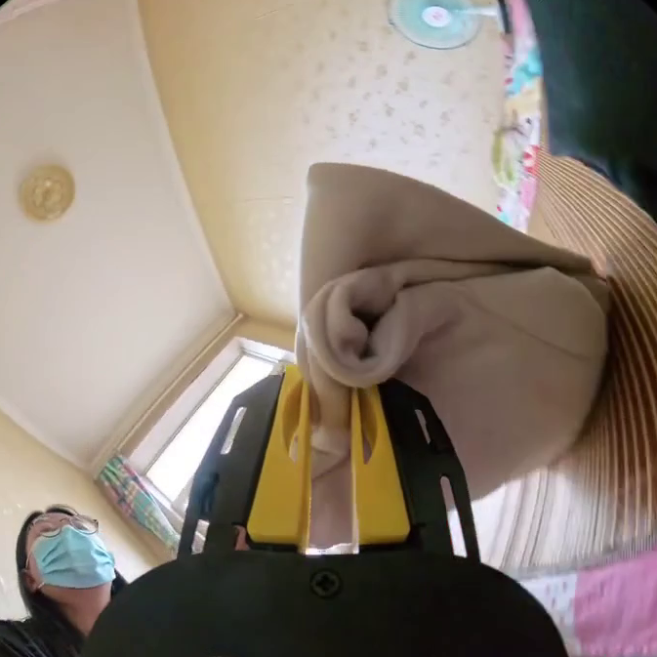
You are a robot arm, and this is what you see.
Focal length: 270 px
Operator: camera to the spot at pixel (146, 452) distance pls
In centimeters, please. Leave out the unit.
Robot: 225.4
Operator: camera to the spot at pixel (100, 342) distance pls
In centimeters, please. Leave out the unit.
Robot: 189.3
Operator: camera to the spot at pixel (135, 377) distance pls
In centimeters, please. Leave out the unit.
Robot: 231.1
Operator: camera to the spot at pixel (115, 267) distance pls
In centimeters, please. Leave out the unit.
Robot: 185.0
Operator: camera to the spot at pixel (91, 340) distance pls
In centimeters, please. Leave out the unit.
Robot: 181.0
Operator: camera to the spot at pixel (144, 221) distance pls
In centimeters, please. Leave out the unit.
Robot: 195.6
